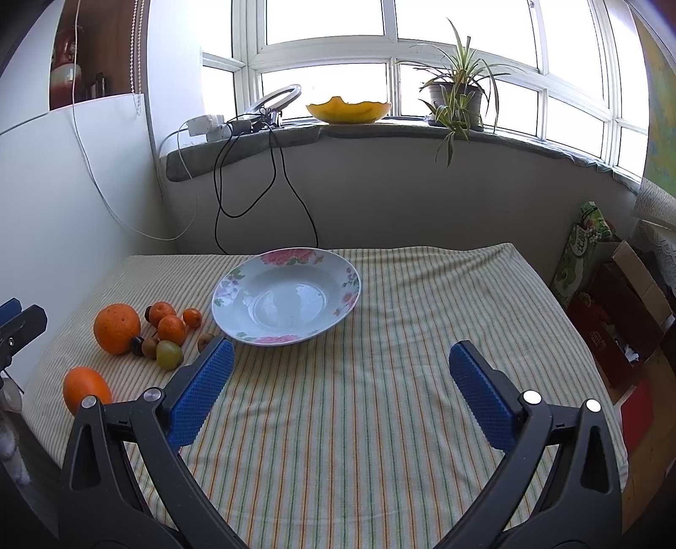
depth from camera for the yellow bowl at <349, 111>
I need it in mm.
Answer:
Its depth is about 468 mm.
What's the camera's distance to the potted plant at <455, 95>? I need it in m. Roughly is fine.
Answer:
The camera is 0.38 m from the potted plant at <455, 95>.
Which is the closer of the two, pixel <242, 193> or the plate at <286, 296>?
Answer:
the plate at <286, 296>
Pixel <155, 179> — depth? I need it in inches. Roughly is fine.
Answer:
Estimated at 22 in.
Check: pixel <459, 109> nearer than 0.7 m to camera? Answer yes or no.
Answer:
Yes
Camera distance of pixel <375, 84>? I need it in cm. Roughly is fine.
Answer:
I'd estimate 105 cm.
